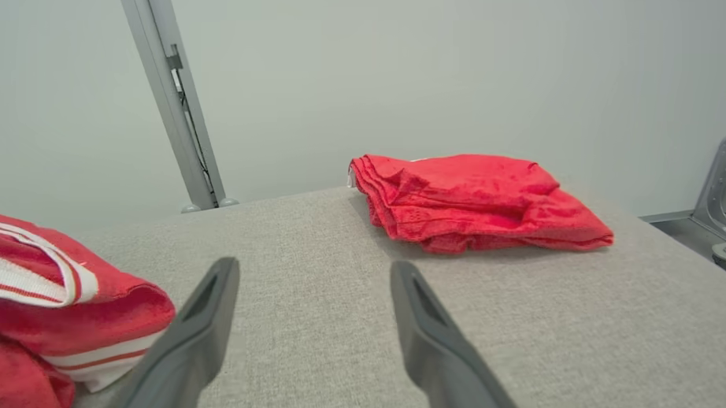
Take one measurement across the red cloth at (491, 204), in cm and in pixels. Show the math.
Physical size ≈ 14.9 cm
Edge pixels: (368, 204), (582, 204)
Size in the image = 582 - 368 = 214 px
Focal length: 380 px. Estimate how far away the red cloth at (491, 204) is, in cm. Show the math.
Depth = focal length * physical size / size in the image = 380 * 14.9 / 214 = 26.5 cm
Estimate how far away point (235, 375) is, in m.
0.207
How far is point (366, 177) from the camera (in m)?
0.317
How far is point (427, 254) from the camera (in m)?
0.276
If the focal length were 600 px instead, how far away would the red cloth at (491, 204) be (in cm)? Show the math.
Depth = focal length * physical size / size in the image = 600 * 14.9 / 214 = 41.8 cm
